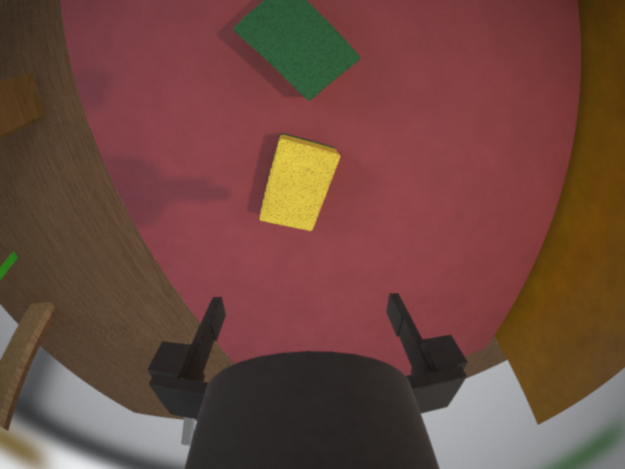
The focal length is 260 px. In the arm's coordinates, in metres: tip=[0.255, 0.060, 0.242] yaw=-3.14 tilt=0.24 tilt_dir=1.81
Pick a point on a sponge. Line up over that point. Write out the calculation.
Sponge: pixel (298, 182)
Going straight down, the gripper lands at: (295, 186)
Offset right in the image ≈ 0.004 m
Offset up in the image ≈ 0.005 m
Image right, in the arm's axes = (cos(yaw), sin(yaw)) = (cos(-3.14), sin(-3.14)) = (-1.000, -0.002)
Image up, in the arm's axes = (-sin(yaw), cos(yaw)) = (0.002, -1.000)
Move = offset right × image right + offset up × image up = 0.004 × (-1.000, -0.002) + 0.005 × (0.002, -1.000) = (-0.004, -0.005) m
Target = tip + move = (0.255, 0.060) + (-0.004, -0.005) = (0.251, 0.055) m
Length of the move = √((-0.004)² + (-0.005)²) = 0.006 m
Lined up before moving (within 0.02 m)? 0.006 < 0.02, so yes
